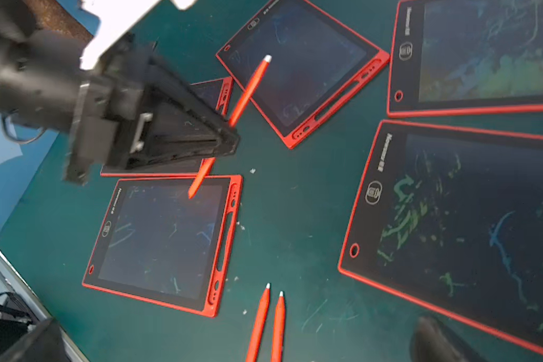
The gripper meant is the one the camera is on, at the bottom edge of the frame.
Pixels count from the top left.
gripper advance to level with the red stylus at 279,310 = 16.2 cm
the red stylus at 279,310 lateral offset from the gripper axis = Right: 4.4 cm
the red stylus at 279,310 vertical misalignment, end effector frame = Down: 18.6 cm
